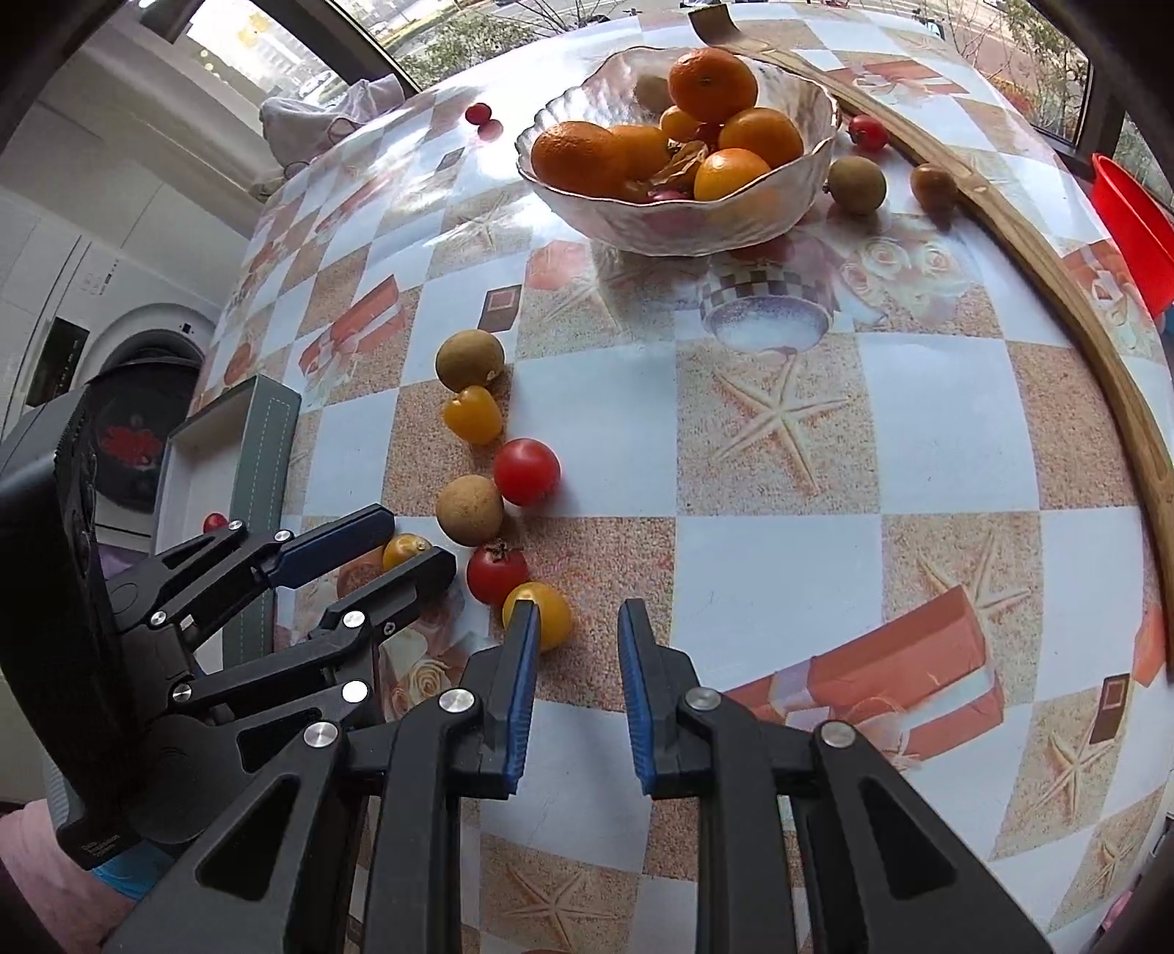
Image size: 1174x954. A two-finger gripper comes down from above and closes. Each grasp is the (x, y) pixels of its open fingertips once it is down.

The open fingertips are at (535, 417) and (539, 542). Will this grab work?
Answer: Yes

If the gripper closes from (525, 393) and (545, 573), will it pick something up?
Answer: Yes

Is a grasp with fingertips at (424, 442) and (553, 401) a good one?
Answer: Yes

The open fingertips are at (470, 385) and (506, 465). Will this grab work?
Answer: No

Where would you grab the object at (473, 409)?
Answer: [[458, 469], [516, 376]]

